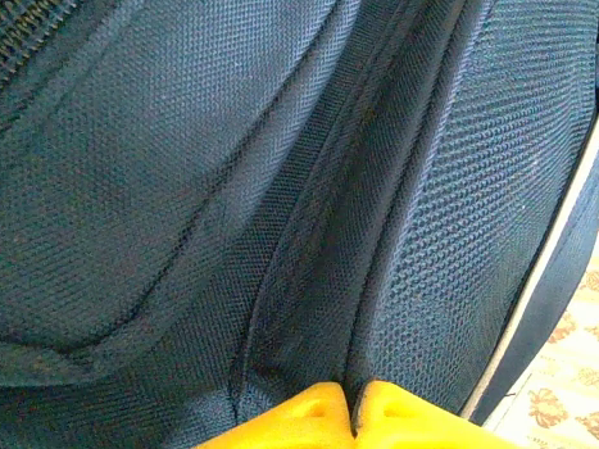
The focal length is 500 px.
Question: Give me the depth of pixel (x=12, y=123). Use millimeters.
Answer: approx. 88 millimeters

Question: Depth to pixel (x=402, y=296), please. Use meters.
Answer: approx. 0.094 meters

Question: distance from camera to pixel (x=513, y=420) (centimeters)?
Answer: approx. 66.8 centimeters

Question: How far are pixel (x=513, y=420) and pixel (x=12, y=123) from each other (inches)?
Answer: approx. 29.0 inches

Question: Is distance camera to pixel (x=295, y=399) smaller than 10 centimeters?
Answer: yes

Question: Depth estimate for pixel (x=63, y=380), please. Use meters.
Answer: approx. 0.096 meters

